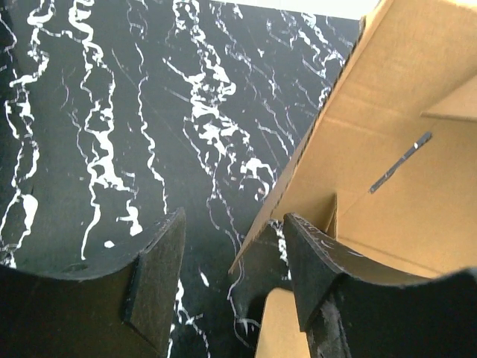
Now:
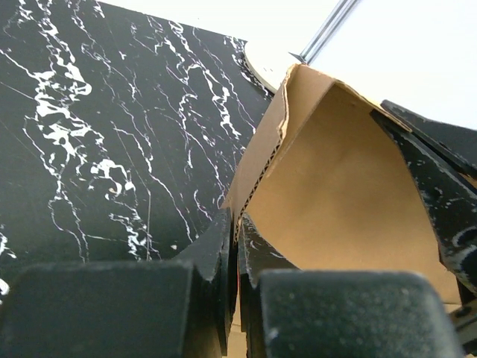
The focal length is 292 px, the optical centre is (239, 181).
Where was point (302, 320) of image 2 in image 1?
on the gripper
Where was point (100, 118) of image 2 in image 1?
[245, 116]
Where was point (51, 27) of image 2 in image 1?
[199, 34]
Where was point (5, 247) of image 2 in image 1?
hidden
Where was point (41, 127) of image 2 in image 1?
[196, 127]
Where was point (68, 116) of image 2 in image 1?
[217, 116]
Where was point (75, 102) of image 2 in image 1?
[223, 102]
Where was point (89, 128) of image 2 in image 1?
[236, 127]
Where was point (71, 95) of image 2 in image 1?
[219, 96]
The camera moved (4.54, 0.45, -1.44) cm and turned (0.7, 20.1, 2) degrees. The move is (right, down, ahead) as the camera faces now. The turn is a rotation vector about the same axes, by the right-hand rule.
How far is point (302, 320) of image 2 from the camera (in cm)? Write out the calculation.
In image 1: it moves with the camera, so can't triangulate
Estimated depth: about 3.5 cm
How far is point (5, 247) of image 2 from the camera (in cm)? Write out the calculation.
In image 1: hidden, so can't triangulate
Estimated depth: about 20.0 cm
